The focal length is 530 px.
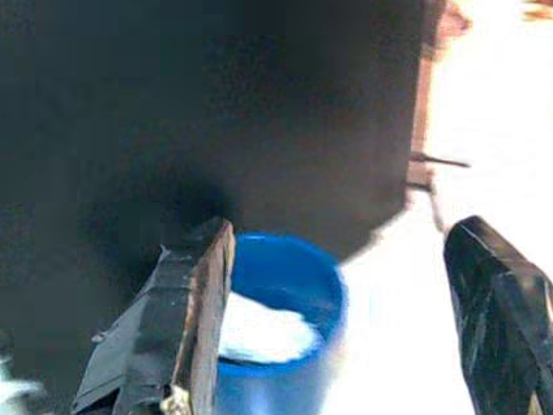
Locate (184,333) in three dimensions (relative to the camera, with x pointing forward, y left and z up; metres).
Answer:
(0.071, 0.012, -0.016)

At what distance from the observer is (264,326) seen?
0.85m

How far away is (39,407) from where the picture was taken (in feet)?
2.95

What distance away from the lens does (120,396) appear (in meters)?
0.07

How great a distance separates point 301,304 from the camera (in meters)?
0.91

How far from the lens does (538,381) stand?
68 mm

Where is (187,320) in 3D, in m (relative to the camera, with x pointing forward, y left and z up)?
(0.073, 0.012, -0.015)

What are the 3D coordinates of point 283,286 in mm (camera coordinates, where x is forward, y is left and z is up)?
(922, -13, -135)

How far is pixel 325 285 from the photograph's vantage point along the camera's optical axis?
869 millimetres

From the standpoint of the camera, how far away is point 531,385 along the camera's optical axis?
0.07m

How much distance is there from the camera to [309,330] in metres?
0.86

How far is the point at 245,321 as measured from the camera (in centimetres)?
85.6
